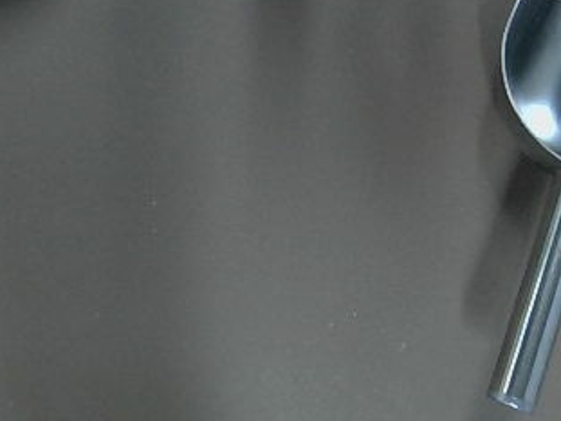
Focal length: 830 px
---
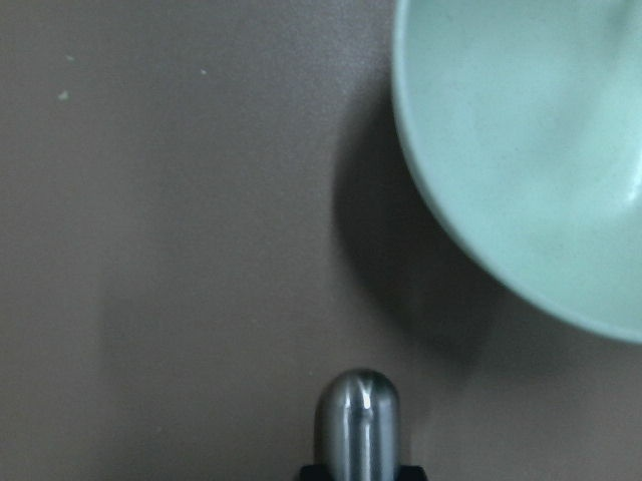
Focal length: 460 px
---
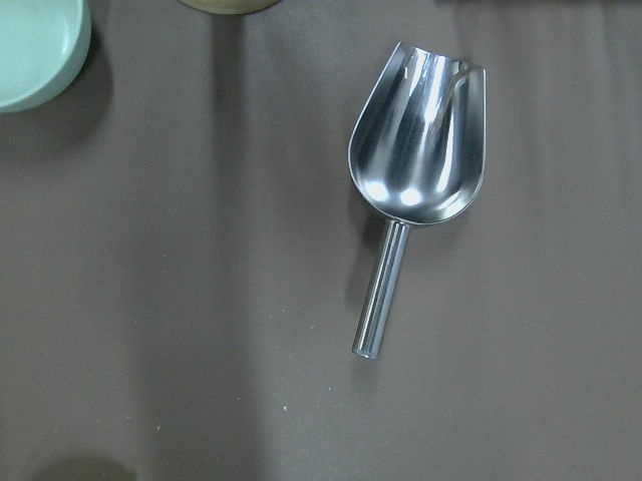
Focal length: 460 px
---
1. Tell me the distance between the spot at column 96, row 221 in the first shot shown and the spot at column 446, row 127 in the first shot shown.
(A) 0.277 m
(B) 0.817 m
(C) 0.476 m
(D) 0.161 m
(D)
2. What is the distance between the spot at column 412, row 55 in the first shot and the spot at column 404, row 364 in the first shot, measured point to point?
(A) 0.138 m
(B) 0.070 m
(A)
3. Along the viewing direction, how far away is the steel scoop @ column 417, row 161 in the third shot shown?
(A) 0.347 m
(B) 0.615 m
(A)
